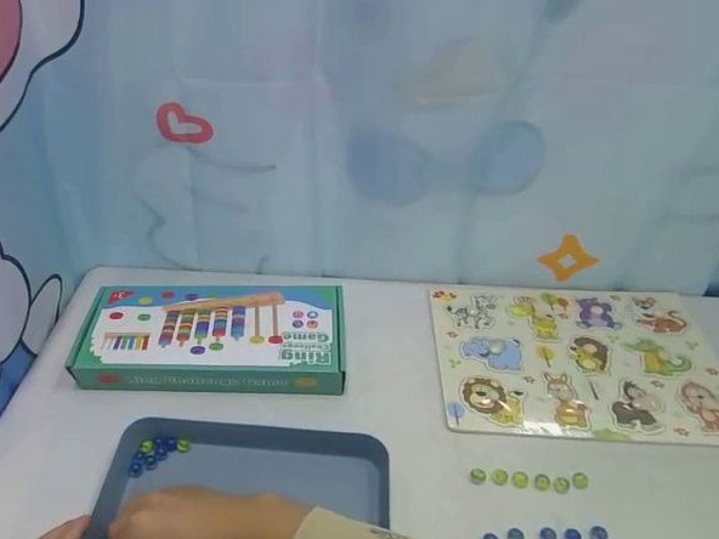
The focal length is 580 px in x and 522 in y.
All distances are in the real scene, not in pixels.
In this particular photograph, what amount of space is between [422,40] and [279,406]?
444mm

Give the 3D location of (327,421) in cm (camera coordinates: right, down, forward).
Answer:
(-3.5, 17.8, 62.5)

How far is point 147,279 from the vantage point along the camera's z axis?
2.713 ft

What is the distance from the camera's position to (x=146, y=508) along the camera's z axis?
18.66 inches

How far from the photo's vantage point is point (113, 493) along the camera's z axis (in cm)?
55.0

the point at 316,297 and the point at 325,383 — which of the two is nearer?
the point at 325,383

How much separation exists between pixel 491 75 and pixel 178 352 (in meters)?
0.465

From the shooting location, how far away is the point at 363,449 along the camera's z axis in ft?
1.974

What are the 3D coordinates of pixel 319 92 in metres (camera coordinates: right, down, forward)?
(-0.043, -0.210, 0.614)

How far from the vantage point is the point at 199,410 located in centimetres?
62.4

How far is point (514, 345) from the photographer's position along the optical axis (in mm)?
725

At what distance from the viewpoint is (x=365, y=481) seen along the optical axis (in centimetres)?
58.6

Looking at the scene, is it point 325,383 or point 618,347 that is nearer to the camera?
point 325,383

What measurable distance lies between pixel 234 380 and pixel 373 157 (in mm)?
321

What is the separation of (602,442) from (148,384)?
1.557 feet

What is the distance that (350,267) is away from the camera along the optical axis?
2.625 feet

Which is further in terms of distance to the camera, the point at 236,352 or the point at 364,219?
the point at 364,219

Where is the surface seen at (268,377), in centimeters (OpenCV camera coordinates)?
(-10.2, 13.4, 64.6)

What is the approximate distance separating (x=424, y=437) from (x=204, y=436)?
0.752ft

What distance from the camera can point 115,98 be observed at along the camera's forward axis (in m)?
0.609

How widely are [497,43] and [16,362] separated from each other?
0.645 metres
